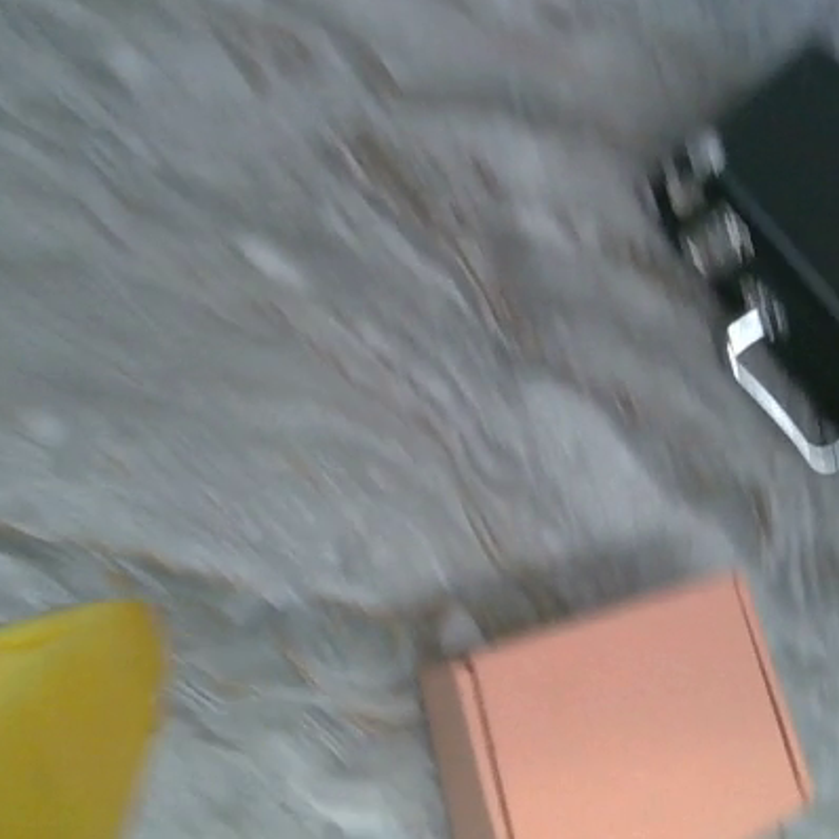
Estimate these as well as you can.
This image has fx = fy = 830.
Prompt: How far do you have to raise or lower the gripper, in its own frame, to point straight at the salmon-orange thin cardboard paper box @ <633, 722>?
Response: Down by 8.1 in

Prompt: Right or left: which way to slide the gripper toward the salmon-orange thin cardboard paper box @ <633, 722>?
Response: Right

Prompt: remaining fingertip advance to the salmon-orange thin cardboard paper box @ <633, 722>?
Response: Roughly 6.2 in

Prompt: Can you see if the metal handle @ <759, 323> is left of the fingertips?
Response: No

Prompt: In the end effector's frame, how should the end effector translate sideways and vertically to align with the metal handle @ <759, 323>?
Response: Right by 5.2 in and down by 5.2 in

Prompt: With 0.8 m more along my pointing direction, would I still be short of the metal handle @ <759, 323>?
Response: No

